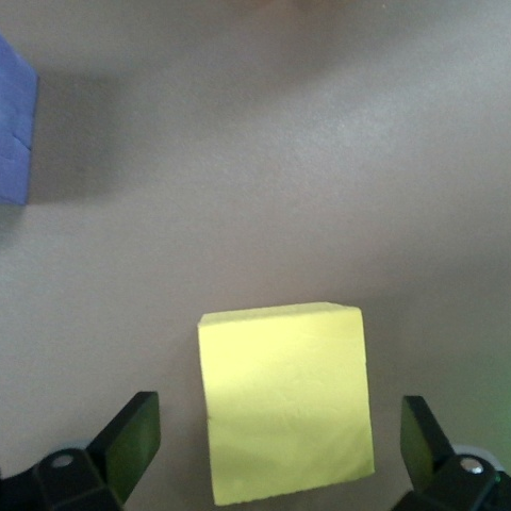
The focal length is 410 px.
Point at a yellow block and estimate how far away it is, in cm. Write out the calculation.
Position in the image: (283, 367)
Endpoints: (207, 409), (367, 394)
Size in pixels = √((367 - 207)² + (409 - 394)²) = 161 px
Actual size ≈ 5.7 cm
Distance = focal length × actual size / size in pixels = 410 × 5.7 / 161 = 14.5 cm
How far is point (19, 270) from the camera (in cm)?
18.0
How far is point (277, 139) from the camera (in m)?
0.21
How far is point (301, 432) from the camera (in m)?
0.14
